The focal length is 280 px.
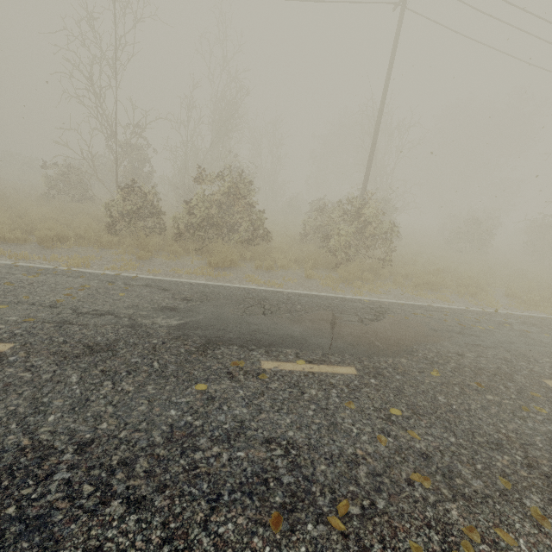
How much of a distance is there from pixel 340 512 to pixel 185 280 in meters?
6.15

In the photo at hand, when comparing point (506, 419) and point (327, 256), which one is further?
point (327, 256)

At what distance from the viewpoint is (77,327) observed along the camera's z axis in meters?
4.48

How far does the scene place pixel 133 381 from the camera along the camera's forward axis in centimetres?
352

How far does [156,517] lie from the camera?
7.27 ft

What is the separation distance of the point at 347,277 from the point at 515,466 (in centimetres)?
766

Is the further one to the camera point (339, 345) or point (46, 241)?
point (46, 241)

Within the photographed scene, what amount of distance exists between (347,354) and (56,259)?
8345mm

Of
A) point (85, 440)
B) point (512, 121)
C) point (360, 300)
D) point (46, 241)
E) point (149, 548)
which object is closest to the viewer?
point (149, 548)

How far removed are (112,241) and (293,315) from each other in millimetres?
7765

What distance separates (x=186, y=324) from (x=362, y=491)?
363 centimetres

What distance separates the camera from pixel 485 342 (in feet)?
19.8

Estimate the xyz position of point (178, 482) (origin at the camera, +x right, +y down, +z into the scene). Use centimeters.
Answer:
(-88, 185, 247)

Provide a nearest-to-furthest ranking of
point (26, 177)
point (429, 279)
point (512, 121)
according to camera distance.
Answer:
point (429, 279) < point (26, 177) < point (512, 121)

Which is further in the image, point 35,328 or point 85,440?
point 35,328

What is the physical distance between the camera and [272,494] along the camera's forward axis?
8.17ft

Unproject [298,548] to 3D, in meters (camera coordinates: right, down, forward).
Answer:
(0.18, 2.13, 2.16)

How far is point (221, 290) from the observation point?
7039mm

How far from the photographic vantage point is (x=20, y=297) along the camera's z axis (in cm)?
519

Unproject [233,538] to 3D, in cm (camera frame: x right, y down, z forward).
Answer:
(-33, 205, 216)
